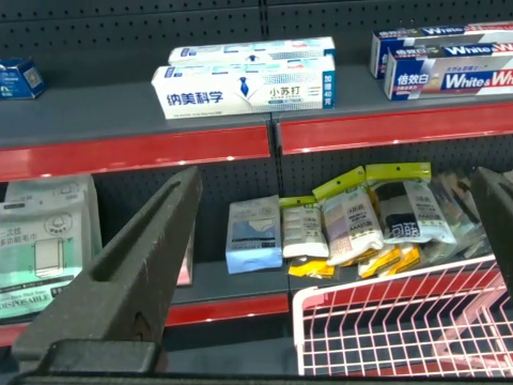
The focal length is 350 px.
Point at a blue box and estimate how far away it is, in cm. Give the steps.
Pixel: (1, 78)
Edge pixels: (4, 59), (6, 99)
Size in pixels = sqrt((6 - 4)^2 + (99 - 59)^2) = 40 px
Actual size: about 5.3 cm
Distance = focal length * actual size / size in pixels = 350 * 5.3 / 40 = 46.4 cm
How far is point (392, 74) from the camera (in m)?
0.441
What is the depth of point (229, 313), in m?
0.731
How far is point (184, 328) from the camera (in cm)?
105.1
